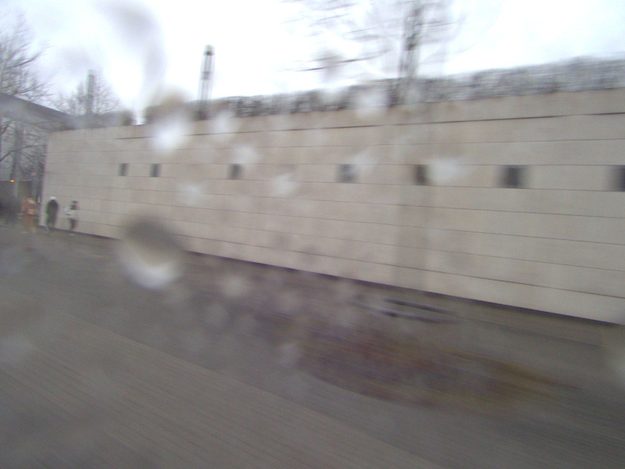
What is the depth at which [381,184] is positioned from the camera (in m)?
12.3

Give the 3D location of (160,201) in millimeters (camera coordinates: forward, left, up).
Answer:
(17166, 6902, 1450)

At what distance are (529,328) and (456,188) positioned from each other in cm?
448

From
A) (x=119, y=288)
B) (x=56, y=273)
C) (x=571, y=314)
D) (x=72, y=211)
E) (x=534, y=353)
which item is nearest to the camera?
(x=534, y=353)

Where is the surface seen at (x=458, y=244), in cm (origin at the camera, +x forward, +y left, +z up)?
(1120, -411, -28)

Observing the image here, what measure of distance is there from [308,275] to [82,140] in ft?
51.5

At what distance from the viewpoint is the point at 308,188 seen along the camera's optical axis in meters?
13.6

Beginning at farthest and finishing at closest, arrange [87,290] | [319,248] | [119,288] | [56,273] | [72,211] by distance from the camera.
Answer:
[72,211] → [319,248] → [56,273] → [119,288] → [87,290]

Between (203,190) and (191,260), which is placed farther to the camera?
(203,190)

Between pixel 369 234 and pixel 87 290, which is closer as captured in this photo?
pixel 87 290

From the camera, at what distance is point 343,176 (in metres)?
13.0

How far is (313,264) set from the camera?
524 inches

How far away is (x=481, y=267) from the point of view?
1089 centimetres

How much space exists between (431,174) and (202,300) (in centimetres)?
776

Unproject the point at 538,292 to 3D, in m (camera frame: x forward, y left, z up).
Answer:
(10.19, -5.77, -1.43)

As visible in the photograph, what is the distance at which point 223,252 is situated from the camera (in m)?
15.3

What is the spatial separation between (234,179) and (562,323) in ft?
37.6

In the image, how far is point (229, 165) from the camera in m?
15.4

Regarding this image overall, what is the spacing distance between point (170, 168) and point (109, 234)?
16.9 feet

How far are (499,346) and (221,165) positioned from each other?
1227 centimetres

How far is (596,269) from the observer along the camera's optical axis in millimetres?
9712

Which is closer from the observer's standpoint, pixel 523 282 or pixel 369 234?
pixel 523 282

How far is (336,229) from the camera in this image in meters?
13.0
